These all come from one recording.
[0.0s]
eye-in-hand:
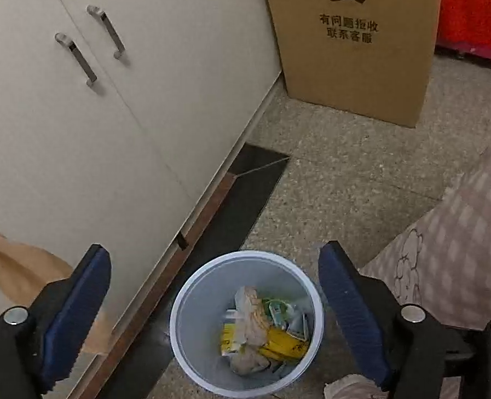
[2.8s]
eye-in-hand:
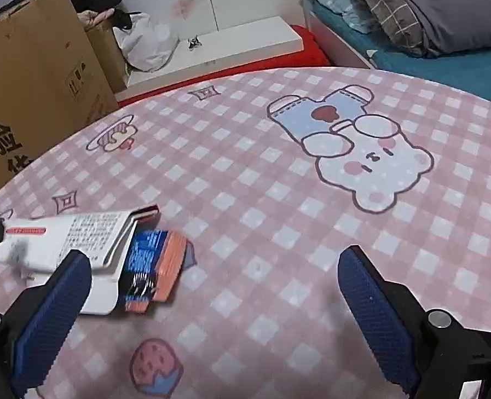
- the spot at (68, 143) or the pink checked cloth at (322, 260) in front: the pink checked cloth at (322, 260)
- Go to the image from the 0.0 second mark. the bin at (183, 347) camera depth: 52.7 centimeters
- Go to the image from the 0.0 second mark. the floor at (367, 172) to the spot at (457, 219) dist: 71.8 centimeters
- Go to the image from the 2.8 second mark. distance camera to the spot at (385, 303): 8.7 centimeters
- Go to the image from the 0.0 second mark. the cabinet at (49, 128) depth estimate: 42.8 centimeters
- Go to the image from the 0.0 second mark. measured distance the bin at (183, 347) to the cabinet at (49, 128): 41.1 centimeters
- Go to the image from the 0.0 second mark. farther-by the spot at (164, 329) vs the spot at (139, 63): 25.6 centimeters
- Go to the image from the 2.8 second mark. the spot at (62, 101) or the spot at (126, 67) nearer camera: the spot at (62, 101)
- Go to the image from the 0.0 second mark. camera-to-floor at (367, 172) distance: 88.3 centimeters
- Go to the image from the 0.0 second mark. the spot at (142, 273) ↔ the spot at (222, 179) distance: 35.3 centimeters
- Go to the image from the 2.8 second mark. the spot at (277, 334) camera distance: 14.6 centimeters
